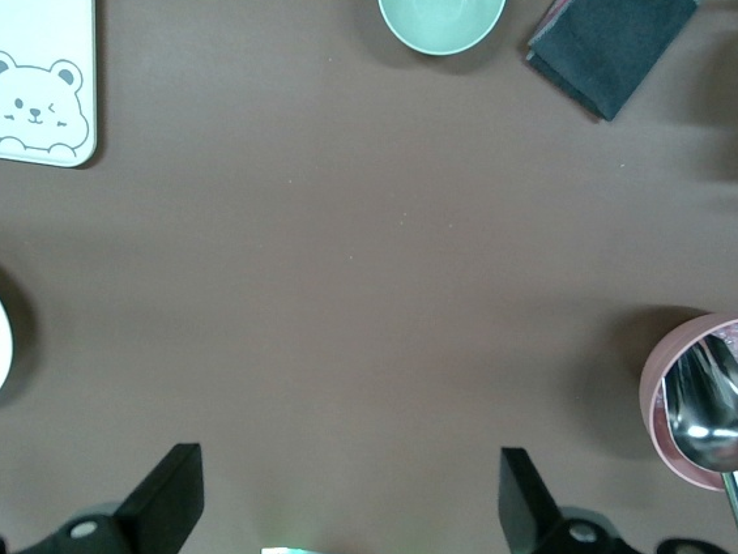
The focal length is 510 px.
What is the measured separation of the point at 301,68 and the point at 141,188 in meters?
0.224

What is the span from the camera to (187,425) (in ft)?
2.118

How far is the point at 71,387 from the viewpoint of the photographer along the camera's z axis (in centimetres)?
64.4

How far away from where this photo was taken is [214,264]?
1.942 ft

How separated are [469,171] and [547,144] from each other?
0.088 meters

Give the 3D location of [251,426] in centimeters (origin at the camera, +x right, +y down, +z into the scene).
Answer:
(-14.7, 18.8, 64.0)

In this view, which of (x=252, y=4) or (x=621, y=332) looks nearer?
(x=252, y=4)

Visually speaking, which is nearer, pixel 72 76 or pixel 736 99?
pixel 736 99

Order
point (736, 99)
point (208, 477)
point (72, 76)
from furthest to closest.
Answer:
point (208, 477)
point (72, 76)
point (736, 99)

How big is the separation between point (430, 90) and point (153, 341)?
1.430ft

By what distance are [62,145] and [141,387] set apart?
0.974 ft

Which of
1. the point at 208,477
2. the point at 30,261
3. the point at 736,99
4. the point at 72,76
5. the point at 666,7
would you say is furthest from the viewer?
the point at 208,477

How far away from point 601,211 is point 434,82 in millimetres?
229

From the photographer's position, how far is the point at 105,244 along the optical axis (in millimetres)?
596

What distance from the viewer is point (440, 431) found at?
0.622m

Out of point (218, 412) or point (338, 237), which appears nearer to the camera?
point (338, 237)

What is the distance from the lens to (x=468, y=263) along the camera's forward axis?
0.570 metres

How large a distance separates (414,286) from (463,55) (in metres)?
0.253

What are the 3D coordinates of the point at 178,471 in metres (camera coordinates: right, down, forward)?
(-0.050, 0.051, 0.135)

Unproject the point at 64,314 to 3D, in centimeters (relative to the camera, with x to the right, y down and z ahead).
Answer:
(-36.7, 4.5, 62.1)

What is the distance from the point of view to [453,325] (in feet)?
1.931

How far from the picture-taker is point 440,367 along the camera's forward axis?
0.602m

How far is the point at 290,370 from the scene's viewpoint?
24.28 inches
